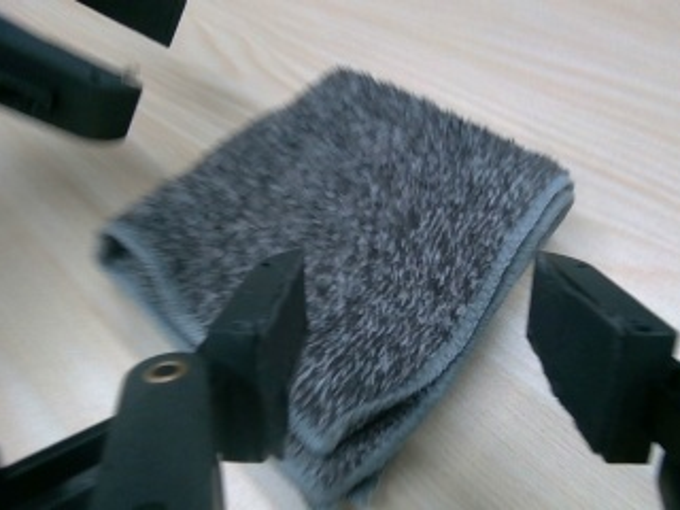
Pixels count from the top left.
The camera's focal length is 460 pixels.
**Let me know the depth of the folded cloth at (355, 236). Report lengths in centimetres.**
Roughly 17.4 centimetres.

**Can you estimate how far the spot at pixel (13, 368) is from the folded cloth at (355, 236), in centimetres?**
Roughly 14.6 centimetres.

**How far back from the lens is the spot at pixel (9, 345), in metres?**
Roughly 0.200 metres.

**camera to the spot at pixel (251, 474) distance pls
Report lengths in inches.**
Roughly 6.1 inches.

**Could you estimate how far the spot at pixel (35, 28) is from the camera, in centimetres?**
Roughly 34.3 centimetres.

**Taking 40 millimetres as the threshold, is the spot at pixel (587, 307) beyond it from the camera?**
Yes.

